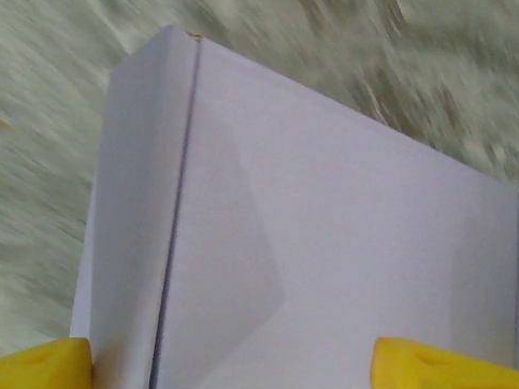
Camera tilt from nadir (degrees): 34
